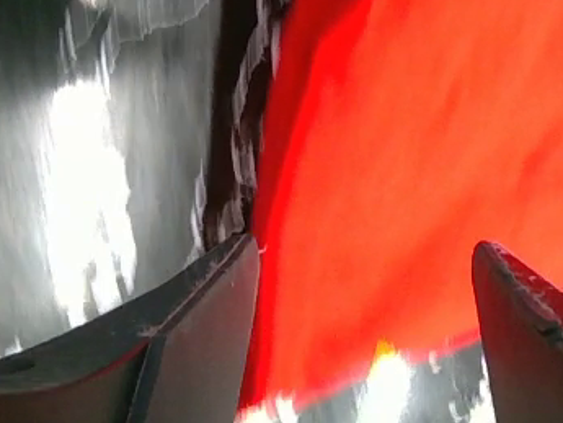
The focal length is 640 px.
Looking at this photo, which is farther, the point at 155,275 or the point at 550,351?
the point at 155,275

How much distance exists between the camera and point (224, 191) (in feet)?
0.812

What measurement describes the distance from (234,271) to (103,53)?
0.111 metres

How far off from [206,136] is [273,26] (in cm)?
4.6

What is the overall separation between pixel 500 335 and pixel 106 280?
0.157 m

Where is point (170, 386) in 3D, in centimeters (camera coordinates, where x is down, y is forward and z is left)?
(2.3, 8.9, 1.4)

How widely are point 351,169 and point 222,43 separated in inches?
2.46

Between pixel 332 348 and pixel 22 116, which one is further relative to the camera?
pixel 332 348

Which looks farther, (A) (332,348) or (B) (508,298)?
(A) (332,348)

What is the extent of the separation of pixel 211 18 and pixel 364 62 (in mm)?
56

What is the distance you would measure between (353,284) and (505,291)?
14.9cm

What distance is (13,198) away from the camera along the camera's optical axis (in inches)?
8.28

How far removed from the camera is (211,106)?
9.05 inches

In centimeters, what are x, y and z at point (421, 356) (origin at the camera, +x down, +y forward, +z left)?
(8.2, 35.7, -7.9)

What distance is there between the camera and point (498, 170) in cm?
27.6

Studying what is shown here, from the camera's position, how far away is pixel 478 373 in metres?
0.398

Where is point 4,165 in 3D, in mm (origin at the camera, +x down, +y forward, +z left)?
(-14, 205, 83)

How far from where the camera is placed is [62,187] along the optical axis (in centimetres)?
21.7

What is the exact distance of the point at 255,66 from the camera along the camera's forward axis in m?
0.231

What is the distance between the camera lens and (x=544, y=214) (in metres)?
0.312

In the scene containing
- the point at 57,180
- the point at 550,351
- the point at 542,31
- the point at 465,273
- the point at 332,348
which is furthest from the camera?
the point at 465,273

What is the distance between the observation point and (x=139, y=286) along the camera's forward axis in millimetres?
247

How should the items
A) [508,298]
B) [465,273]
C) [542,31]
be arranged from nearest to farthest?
[508,298]
[542,31]
[465,273]
